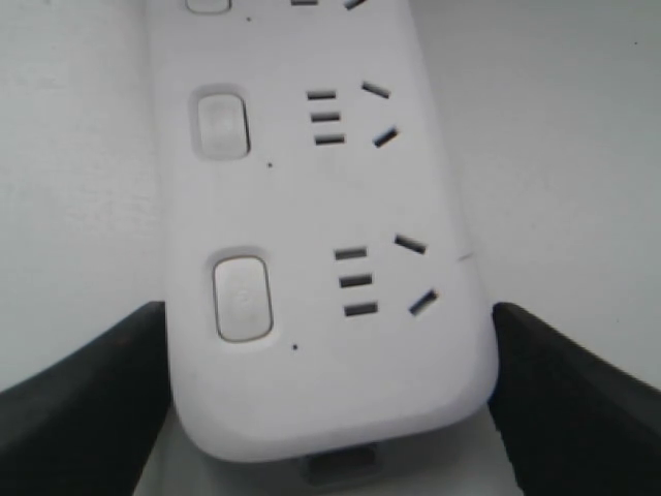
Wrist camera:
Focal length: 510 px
Operator: Given the spot at (188, 440) and the spot at (566, 355), return the one closer to the camera.
(1) the spot at (566, 355)
(2) the spot at (188, 440)
Robot: 1
Operator: How far into the scene is the power strip seen at (321, 207), counting from the camera?
(1) 7.2 cm
(2) 17.9 cm
(3) 28.2 cm
(4) 11.4 cm
Robot: 4
Operator: Tell me the distance from the viewpoint to the spot at (216, 319).
(1) 5.1 cm
(2) 10.4 cm
Robot: 2
Operator: Between the power strip seen at (321, 207) and the spot at (243, 339), what's the distance?
(1) 1.6 cm
(2) 7.0 cm
(3) 3.3 cm
(4) 14.6 cm
Robot: 3
